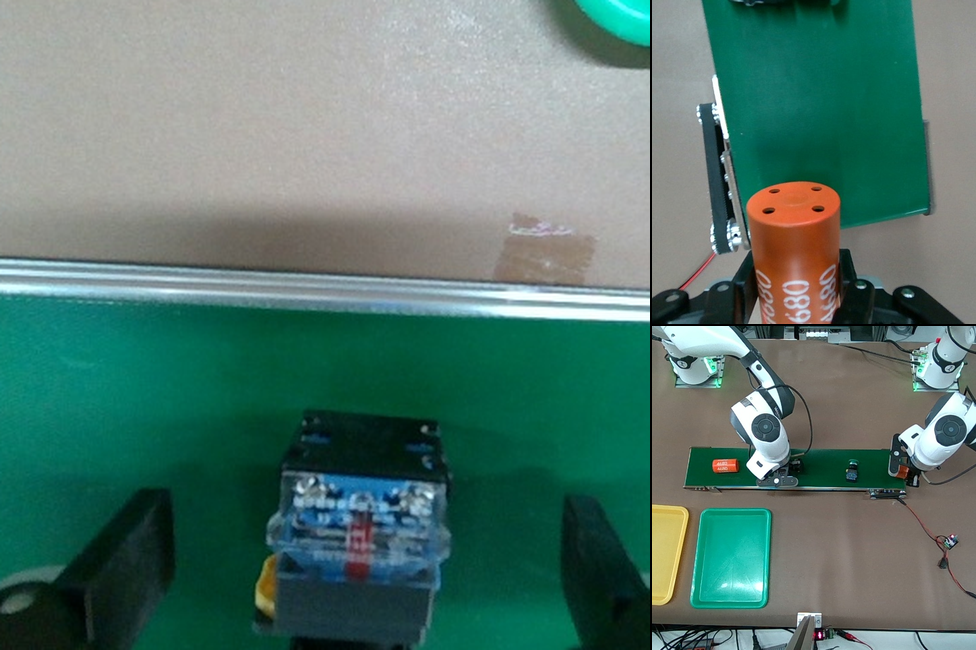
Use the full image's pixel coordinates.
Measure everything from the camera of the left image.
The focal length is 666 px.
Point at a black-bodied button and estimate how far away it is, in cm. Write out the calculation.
Position in the image: (361, 530)
Edges: (346, 641), (367, 416)
Apparent size = sqrt((367 - 346)^2 + (641 - 416)^2) = 226 px
Actual size ≈ 4.5 cm
Distance from the camera = focal length * actual size / apparent size = 666 * 4.5 / 226 = 13.3 cm
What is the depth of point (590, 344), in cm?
15.1
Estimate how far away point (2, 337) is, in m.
0.15
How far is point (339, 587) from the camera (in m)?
0.13
